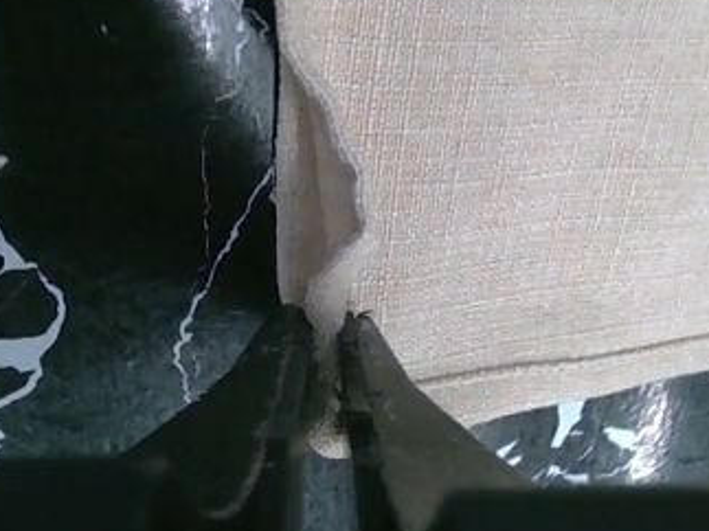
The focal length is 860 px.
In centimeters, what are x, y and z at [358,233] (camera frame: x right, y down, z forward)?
(0.1, -0.6, 15.0)

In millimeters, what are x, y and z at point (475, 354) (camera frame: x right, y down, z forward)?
(24, 18, 173)

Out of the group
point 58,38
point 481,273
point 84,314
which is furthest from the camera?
point 481,273

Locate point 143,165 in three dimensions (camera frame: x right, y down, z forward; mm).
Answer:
(-33, -16, 133)

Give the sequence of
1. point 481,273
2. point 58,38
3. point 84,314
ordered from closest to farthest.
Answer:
point 58,38 < point 84,314 < point 481,273

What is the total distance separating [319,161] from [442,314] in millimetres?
42

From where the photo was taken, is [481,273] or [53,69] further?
[481,273]

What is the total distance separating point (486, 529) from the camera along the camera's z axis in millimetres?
41

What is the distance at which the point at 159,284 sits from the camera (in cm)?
14.4

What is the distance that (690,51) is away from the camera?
15.7 cm

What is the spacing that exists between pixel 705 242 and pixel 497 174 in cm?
5.6

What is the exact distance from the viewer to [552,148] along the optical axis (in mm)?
156

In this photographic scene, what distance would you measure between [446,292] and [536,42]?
4.9 centimetres

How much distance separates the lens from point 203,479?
0.252 ft

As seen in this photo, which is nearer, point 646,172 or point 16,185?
point 16,185

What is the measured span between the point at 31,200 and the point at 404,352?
0.074 meters

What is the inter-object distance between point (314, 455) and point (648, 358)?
78 millimetres

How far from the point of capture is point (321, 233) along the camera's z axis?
0.148 m

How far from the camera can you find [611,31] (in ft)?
0.489

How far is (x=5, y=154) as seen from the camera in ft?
0.408

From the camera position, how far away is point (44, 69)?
121 mm

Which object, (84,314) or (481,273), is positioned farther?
(481,273)

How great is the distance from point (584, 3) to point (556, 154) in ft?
0.091
